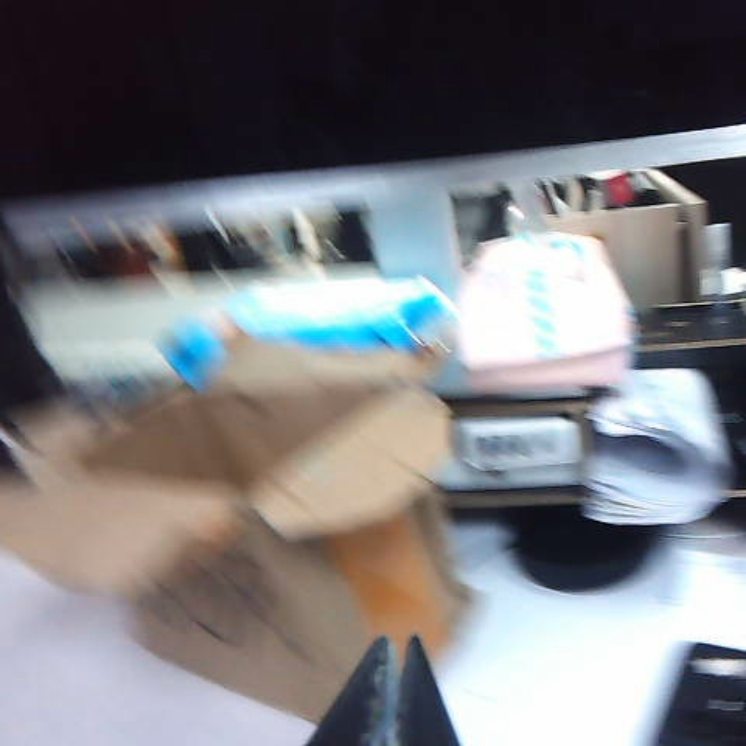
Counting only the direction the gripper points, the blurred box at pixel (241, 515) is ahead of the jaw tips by 16.0 centimetres.
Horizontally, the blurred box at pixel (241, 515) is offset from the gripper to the left.
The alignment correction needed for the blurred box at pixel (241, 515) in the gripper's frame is 9.1 centimetres to the left and 12.8 centimetres down.
